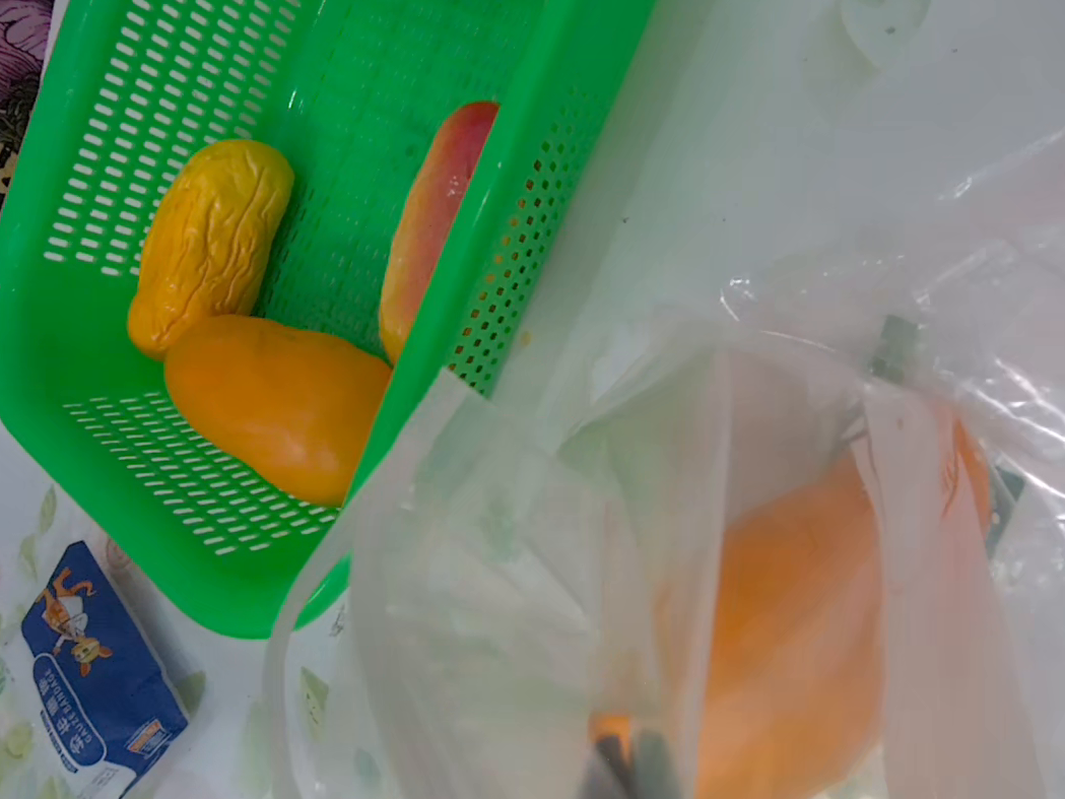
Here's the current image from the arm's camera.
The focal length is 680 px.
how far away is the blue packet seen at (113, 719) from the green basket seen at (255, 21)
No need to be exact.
about 352 millimetres
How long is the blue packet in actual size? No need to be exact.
about 125 millimetres
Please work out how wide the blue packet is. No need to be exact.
about 64 millimetres
